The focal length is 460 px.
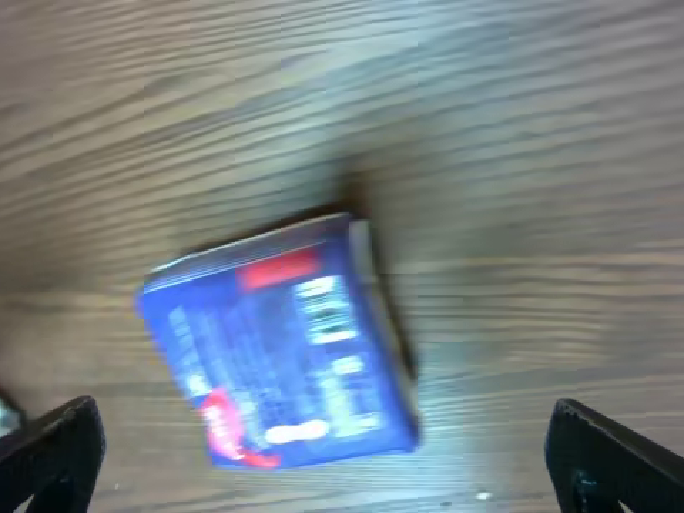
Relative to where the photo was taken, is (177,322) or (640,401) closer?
(177,322)

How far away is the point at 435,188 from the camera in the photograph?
0.256 metres

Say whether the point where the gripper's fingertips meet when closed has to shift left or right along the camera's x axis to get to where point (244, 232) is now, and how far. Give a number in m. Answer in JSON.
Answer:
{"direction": "left", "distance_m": 0.054}

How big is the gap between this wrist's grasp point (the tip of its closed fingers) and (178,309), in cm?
16.5

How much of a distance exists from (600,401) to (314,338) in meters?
0.182

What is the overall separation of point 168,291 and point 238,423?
0.084 metres

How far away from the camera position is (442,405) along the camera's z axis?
0.965ft

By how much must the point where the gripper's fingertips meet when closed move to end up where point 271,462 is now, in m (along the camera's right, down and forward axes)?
(-0.036, 0.084, 0.169)

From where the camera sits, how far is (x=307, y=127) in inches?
9.99

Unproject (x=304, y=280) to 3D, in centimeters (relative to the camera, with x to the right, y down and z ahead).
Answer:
(-1.8, 1.1, 22.5)

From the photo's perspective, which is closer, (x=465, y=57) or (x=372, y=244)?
(x=465, y=57)

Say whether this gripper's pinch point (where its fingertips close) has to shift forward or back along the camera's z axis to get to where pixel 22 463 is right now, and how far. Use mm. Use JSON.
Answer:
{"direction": "back", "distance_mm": 26}

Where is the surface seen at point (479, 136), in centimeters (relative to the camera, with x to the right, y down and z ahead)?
(7.2, -6.4, 24.6)

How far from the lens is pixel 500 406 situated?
290 mm

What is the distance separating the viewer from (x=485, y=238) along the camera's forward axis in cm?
26.1

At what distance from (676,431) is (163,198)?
1.108 ft

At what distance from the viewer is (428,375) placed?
289 millimetres

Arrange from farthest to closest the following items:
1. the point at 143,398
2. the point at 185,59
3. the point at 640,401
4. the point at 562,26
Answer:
the point at 143,398
the point at 640,401
the point at 185,59
the point at 562,26

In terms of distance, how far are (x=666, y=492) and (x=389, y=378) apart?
0.182 m

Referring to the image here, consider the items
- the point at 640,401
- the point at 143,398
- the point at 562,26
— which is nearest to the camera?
the point at 562,26

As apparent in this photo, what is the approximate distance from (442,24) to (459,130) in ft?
0.173

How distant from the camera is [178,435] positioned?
0.324 meters

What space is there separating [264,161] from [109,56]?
0.106 m

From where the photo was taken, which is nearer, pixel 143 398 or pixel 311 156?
pixel 311 156

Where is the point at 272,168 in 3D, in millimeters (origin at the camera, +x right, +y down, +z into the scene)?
(-39, -50, 262)

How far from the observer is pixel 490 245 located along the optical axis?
0.859 ft

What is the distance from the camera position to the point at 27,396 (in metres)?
0.329
